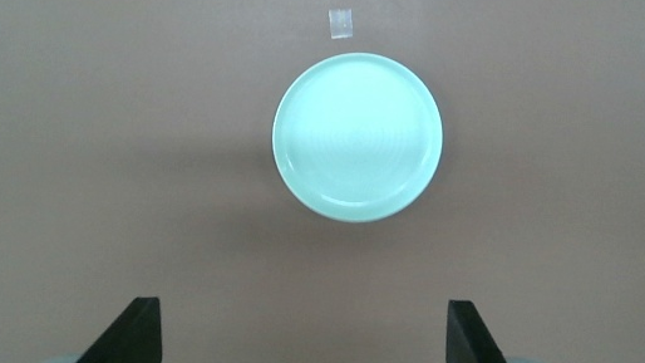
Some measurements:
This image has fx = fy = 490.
Relative to the photo, should the green plate @ (x=355, y=140) be pushed down or up so it arrives at the small pale scrap?
Answer: up
Would moving right or moving left take the gripper away from the small pale scrap?
Answer: left
Would 200 mm of travel straight ahead put the fingertips further forward than the small pale scrap?
Answer: no
Should the robot move its gripper left or right to get away from the green plate @ (x=355, y=140)?
Answer: left
